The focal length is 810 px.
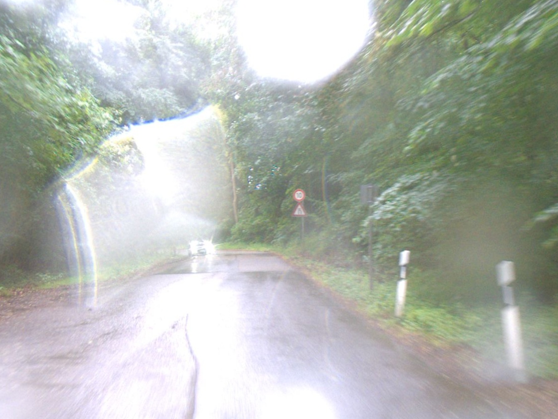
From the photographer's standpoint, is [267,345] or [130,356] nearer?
[130,356]

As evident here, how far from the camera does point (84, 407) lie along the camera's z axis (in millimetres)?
7113

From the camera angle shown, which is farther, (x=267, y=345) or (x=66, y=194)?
(x=66, y=194)

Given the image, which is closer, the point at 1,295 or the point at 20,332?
the point at 20,332

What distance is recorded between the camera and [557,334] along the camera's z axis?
11540 millimetres

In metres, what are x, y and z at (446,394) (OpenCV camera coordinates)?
(1.61, 1.69, 7.71)

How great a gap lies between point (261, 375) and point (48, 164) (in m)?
19.3

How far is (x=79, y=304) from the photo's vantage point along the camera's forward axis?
59.0 ft

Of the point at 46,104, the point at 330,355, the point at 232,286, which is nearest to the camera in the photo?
the point at 330,355

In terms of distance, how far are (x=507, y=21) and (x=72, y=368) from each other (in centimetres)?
677

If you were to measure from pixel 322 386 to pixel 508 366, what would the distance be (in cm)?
237

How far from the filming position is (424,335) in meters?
11.7

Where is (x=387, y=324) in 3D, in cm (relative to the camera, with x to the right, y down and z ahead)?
(178, 181, 1333)

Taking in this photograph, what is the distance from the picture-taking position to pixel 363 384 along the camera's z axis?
321 inches

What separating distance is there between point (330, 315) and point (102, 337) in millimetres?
4630

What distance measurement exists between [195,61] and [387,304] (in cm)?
5404

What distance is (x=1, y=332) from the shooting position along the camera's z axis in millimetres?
12990

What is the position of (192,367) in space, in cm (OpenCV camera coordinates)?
(-99, 173, 929)

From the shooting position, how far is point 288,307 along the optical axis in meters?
16.7

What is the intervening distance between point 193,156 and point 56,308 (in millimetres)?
56118

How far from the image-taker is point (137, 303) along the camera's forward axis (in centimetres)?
1793

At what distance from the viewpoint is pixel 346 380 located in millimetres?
8308

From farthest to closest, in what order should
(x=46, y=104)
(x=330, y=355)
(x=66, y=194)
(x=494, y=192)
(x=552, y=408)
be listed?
(x=66, y=194), (x=494, y=192), (x=46, y=104), (x=330, y=355), (x=552, y=408)
